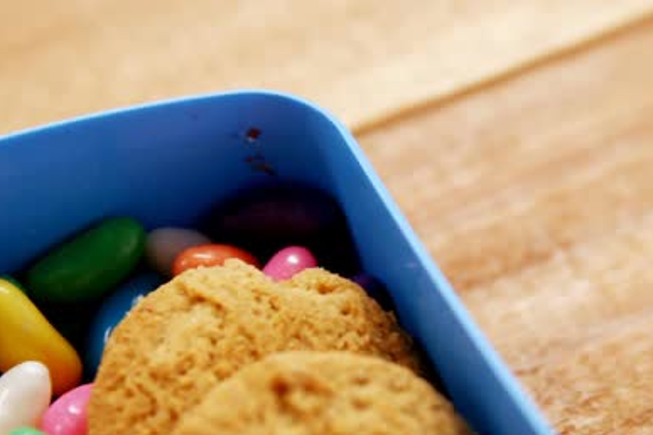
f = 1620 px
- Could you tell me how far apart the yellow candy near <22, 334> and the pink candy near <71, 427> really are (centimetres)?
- 2.1cm.
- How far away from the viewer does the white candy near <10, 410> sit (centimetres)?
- 23.9cm.
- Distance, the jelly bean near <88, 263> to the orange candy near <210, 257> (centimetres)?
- 2.0cm.
